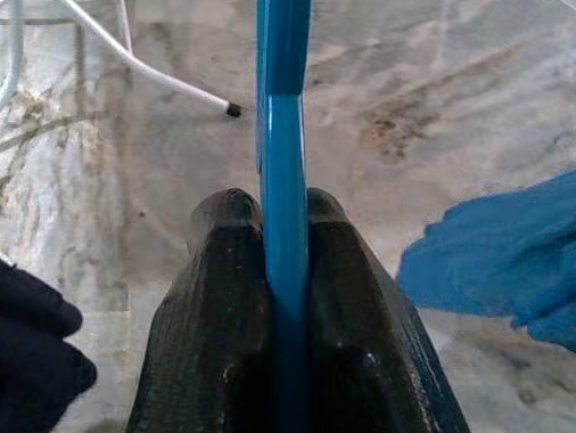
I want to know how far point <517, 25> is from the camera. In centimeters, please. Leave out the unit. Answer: 111.5
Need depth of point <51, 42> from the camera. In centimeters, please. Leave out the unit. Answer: 109.8
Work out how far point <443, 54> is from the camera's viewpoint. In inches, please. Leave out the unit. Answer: 41.9
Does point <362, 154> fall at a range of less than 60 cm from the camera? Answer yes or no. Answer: No
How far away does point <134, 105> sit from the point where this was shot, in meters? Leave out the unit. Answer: 0.987
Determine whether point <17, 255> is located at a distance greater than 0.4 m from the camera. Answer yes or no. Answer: Yes
